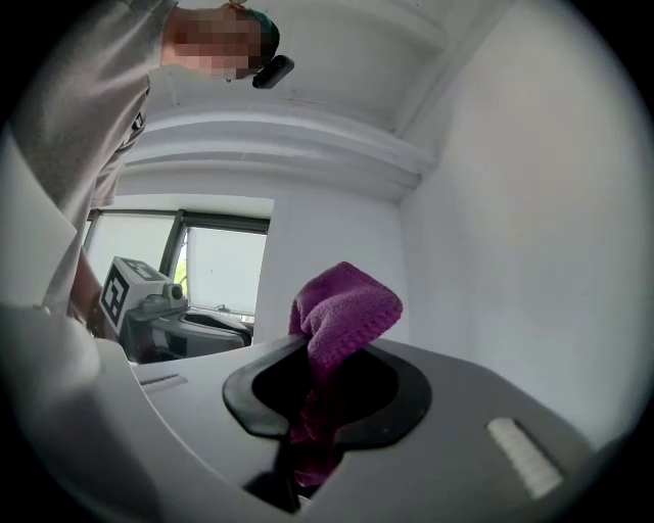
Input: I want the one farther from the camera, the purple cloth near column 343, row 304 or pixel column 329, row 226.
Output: pixel column 329, row 226
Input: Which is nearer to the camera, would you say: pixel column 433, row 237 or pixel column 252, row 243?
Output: pixel column 433, row 237
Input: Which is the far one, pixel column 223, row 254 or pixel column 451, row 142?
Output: pixel column 223, row 254
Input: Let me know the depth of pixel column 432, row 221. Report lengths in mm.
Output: 944
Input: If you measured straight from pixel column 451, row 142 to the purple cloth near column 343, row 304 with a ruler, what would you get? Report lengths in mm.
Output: 1364
